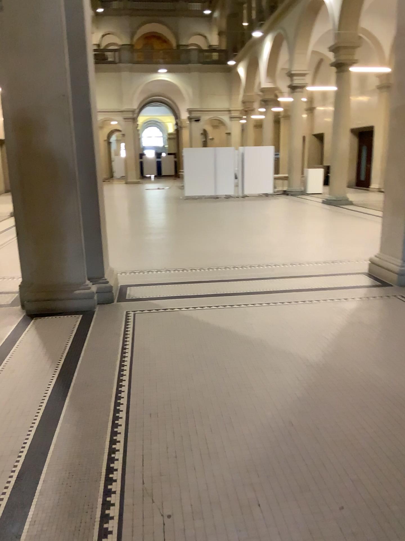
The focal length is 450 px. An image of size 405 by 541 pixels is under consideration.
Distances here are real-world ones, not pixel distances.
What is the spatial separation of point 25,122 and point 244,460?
368cm

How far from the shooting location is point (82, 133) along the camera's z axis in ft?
15.2

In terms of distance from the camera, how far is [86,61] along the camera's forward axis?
180 inches

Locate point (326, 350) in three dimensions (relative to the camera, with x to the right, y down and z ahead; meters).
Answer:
(1.01, 0.70, 3.61)

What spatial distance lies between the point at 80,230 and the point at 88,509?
3234 mm

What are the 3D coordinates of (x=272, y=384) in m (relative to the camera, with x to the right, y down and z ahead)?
(0.49, 0.83, 3.09)

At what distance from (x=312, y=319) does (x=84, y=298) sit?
2378 mm

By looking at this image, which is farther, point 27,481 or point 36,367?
point 36,367

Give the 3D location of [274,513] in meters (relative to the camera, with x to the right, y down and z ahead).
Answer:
(0.32, 1.10, 1.97)

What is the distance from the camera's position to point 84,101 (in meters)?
4.60

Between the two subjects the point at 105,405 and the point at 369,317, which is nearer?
the point at 105,405

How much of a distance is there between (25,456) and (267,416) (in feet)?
4.54

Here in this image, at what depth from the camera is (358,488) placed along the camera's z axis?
211 cm

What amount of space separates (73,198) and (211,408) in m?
2.83

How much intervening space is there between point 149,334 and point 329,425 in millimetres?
1892

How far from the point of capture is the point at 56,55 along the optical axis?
4.29m

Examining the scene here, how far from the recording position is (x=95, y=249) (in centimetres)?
489

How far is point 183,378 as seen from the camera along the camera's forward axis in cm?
321

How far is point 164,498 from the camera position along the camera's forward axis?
2.07 metres

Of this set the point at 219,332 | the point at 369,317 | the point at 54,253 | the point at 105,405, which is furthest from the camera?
the point at 54,253

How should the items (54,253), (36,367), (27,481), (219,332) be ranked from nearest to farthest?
(27,481)
(36,367)
(219,332)
(54,253)

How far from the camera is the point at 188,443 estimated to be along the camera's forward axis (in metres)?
2.46
